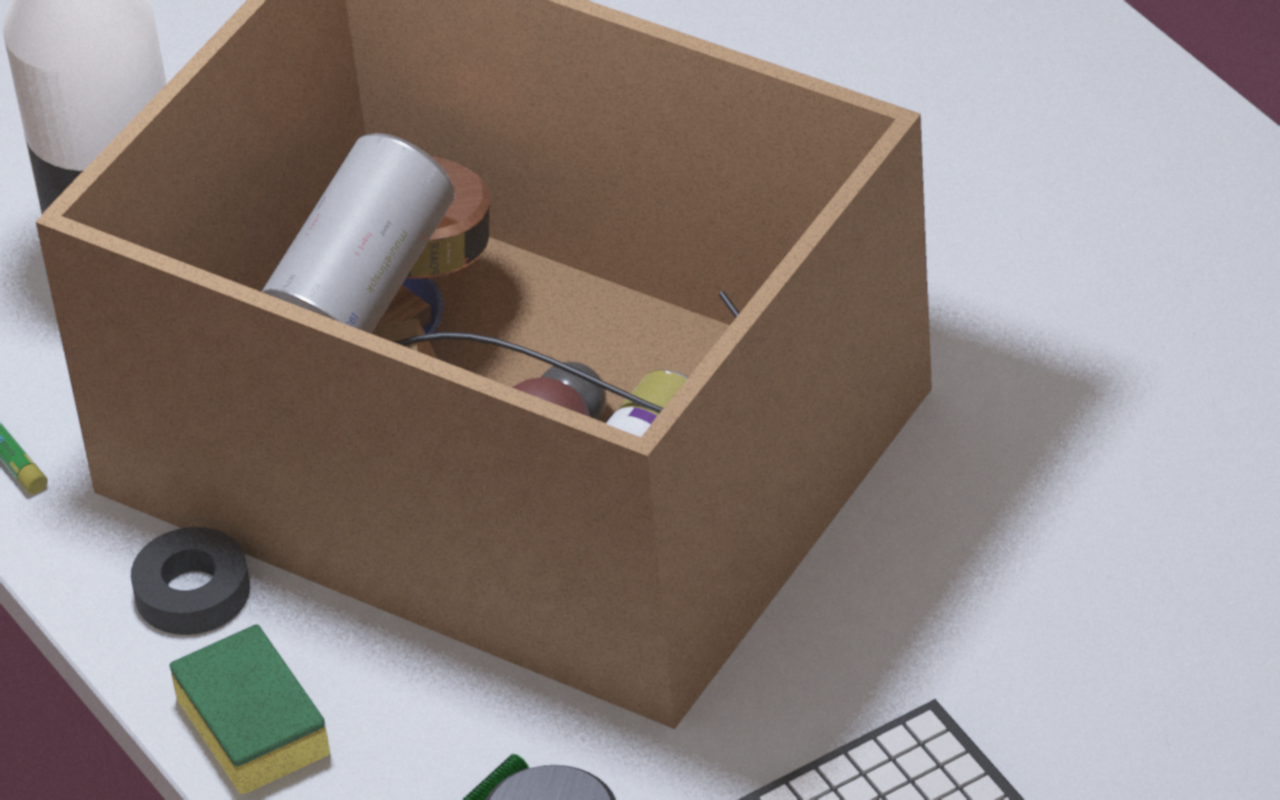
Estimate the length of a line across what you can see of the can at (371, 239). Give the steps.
Physical size ≈ 6.6 cm
Opposite edges: (316, 205), (413, 265)
Size in pixels = √((413 − 316)² + (265 − 205)²) = 114 px
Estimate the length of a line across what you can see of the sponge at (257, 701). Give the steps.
Physical size ≈ 6.2 cm
Opposite edges: (203, 739), (295, 677)
Size in pixels = √((295 − 203)² + (739 − 677)²) = 111 px
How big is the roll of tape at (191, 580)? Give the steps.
Physical size ≈ 6.7 cm
Opposite edges: (133, 592), (247, 569)
Size in pixels = √((247 − 133)² + (592 − 569)²) = 116 px
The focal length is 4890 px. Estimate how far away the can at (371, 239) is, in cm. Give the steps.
Distance = focal length × physical size / size in pixels = 4890 × 6.6 / 114 = 283.1 cm
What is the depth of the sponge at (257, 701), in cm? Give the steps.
Distance = focal length × physical size / size in pixels = 4890 × 6.2 / 111 = 273.1 cm
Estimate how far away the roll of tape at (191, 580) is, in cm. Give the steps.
Distance = focal length × physical size / size in pixels = 4890 × 6.7 / 116 = 282.4 cm
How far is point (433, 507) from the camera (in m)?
2.71
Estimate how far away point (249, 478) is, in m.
2.79
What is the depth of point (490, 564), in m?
2.72
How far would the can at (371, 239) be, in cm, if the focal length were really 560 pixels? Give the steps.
Distance = focal length × physical size / size in pixels = 560 × 6.6 / 114 = 32.4 cm
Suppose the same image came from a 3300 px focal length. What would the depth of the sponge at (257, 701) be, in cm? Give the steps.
Distance = focal length × physical size / size in pixels = 3300 × 6.2 / 111 = 184.3 cm
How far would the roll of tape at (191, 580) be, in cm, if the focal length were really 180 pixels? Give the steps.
Distance = focal length × physical size / size in pixels = 180 × 6.7 / 116 = 10.4 cm
